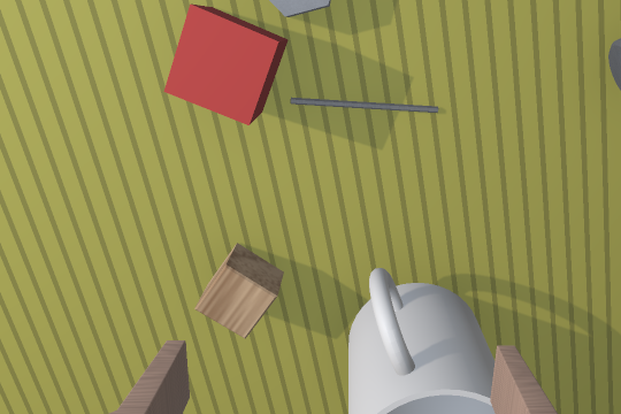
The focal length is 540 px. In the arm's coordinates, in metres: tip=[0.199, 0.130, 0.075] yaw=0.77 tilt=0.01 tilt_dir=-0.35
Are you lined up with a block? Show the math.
Block: pixel (240, 291)
Going straight down, the gripper lands at: (345, 206)
Error right in the image ≈ -0.057 m
Error up in the image ≈ -0.041 m
Image right, in the arm's axes = (cos(yaw), sin(yaw)) = (cos(0.77), sin(0.77)) = (0.718, 0.696)
Image up, in the arm's axes = (-sin(yaw), cos(yaw)) = (-0.696, 0.718)
Move = error right × image right + error up × image up = -0.057 × (0.718, 0.696) + (-0.041) × (-0.696, 0.718) = (-0.012, -0.069) m
Goal = tip + move = (0.199, 0.130) + (-0.012, -0.069) = (0.187, 0.061) m
Length of the move = √((-0.012)² + (-0.069)²) = 0.070 m
Lined up (within 0.02 m)? 0.070 ≥ 0.02, so no
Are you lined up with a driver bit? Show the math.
Driver bit: pixel (363, 105)
Going straight down, the gripper lands at: (345, 206)
Error right in the image ≈ 0.009 m
Error up in the image ≈ 0.061 m
Image right, in the arm's axes = (cos(yaw), sin(yaw)) = (cos(0.77), sin(0.77)) = (0.718, 0.696)
Image up, in the arm's axes = (-sin(yaw), cos(yaw)) = (-0.696, 0.718)
Move = error right × image right + error up × image up = 0.009 × (0.718, 0.696) + 0.061 × (-0.696, 0.718) = (-0.036, 0.050) m
Goal = tip + move = (0.199, 0.130) + (-0.036, 0.050) = (0.163, 0.180) m
Length of the move = √((-0.036)² + 0.050²) = 0.062 m
Lined up (within 0.02 m)? 0.062 ≥ 0.02, so no
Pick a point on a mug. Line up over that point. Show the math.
Mug: pixel (431, 346)
Going straight down, the gripper lands at: (345, 206)
Error right in the image ≈ 0.045 m
Error up in the image ≈ -0.050 m
Image right, in the arm's axes = (cos(yaw), sin(yaw)) = (cos(0.77), sin(0.77)) = (0.718, 0.696)
Image up, in the arm's axes = (-sin(yaw), cos(yaw)) = (-0.696, 0.718)
Move = error right × image right + error up × image up = 0.045 × (0.718, 0.696) + (-0.050) × (-0.696, 0.718) = (0.067, -0.005) m
Goal = tip + move = (0.199, 0.130) + (0.067, -0.005) = (0.266, 0.125) m
Length of the move = √(0.067² + (-0.005)²) = 0.067 m
Lined up before moving (within 0.02 m)? 0.067 ≥ 0.02, so no
